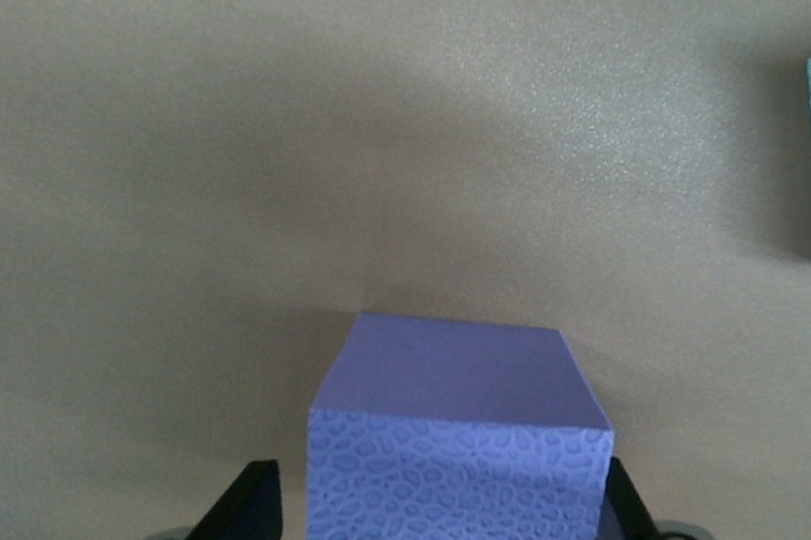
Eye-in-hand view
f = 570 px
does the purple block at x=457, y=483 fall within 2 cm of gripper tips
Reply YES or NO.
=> NO
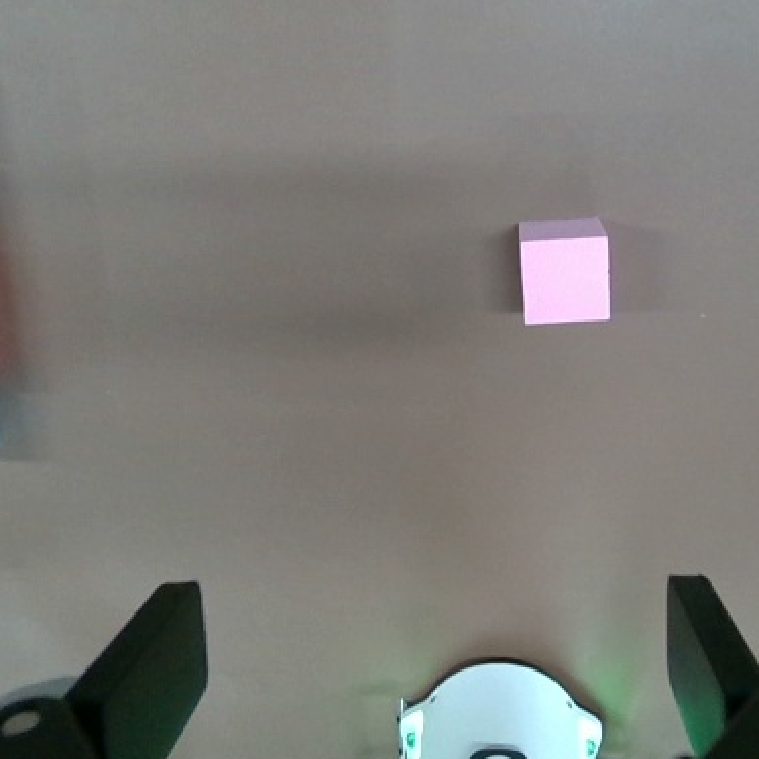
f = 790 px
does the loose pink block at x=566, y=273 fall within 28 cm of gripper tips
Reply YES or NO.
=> NO
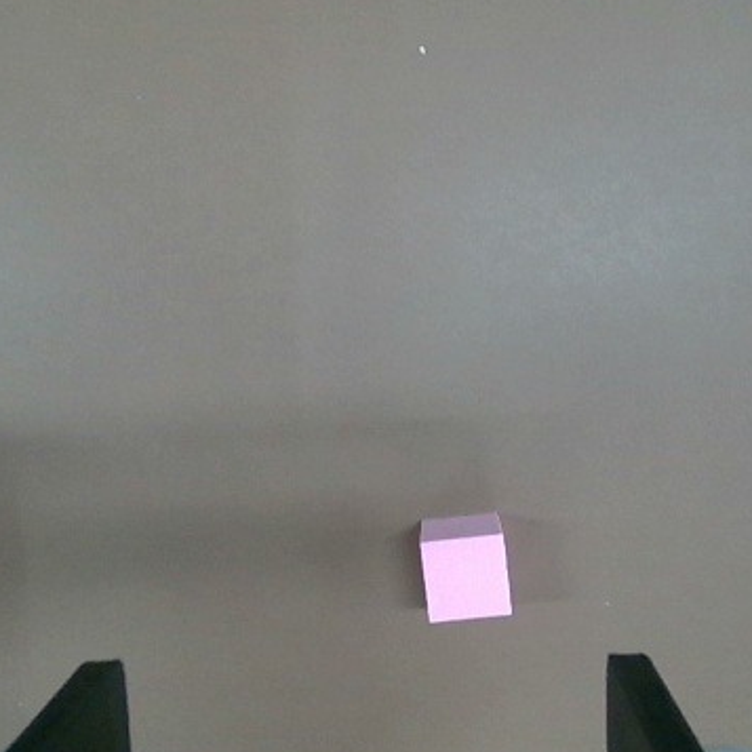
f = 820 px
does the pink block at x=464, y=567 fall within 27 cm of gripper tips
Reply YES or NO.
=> NO
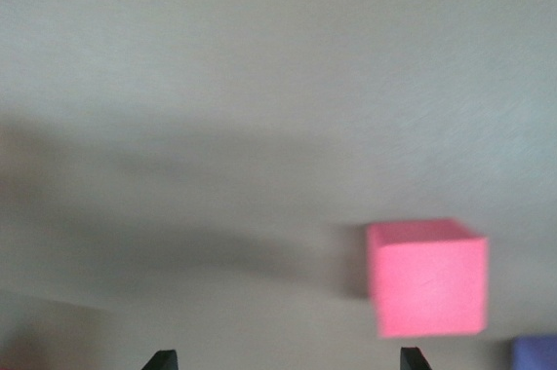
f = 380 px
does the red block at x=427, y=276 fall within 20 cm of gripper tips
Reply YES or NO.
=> YES
